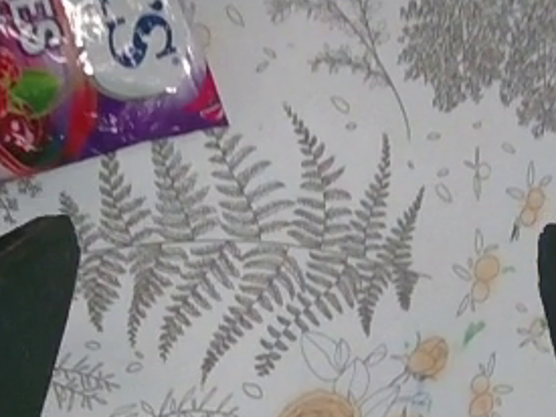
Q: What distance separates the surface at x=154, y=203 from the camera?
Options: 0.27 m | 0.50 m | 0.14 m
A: 0.27 m
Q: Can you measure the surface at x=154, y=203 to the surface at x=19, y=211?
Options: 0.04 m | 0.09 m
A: 0.04 m
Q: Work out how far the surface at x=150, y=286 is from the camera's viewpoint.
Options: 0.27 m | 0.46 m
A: 0.27 m
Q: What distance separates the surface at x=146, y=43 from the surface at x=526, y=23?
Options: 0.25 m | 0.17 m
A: 0.17 m
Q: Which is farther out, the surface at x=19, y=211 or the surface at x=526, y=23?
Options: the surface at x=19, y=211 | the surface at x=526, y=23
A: the surface at x=526, y=23
